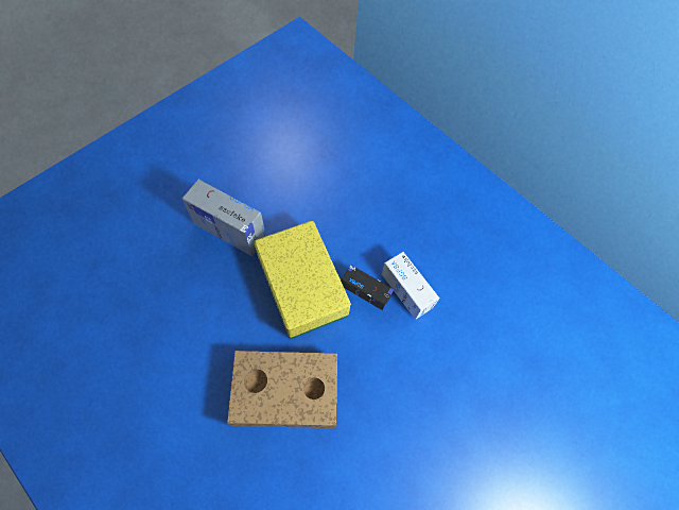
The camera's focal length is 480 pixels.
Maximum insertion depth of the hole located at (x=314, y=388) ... 0.017 m
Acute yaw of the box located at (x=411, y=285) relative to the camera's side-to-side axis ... 56 degrees
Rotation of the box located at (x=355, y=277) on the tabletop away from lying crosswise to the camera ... 32 degrees
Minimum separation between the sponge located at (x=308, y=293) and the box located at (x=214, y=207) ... 0.005 m
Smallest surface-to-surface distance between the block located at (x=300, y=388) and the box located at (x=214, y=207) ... 0.116 m
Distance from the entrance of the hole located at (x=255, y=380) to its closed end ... 0.013 m
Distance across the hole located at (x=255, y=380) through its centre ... 0.023 m
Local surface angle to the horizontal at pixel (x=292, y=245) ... 0 degrees
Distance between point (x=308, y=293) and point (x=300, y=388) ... 0.094 m
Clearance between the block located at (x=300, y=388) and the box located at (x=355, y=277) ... 0.073 m
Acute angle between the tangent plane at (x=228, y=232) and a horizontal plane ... 90 degrees
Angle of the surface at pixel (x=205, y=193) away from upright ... 90 degrees
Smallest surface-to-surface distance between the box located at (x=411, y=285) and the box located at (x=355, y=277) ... 0.006 m
